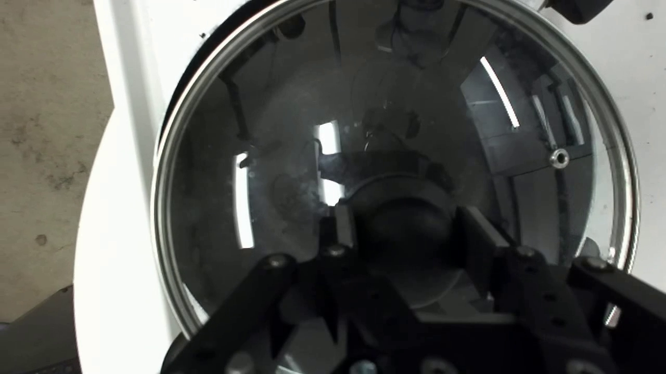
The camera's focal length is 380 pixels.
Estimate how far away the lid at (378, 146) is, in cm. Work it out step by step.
Real span ≈ 24.3 cm
Edges: (154, 180), (617, 111)
Span in pixels = √((617 − 154)² + (180 − 111)²) = 468 px
Depth = focal length × real span / span in pixels = 380 × 24.3 / 468 = 19.7 cm
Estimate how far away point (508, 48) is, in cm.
19.7
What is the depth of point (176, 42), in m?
0.329
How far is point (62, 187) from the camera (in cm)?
122.7
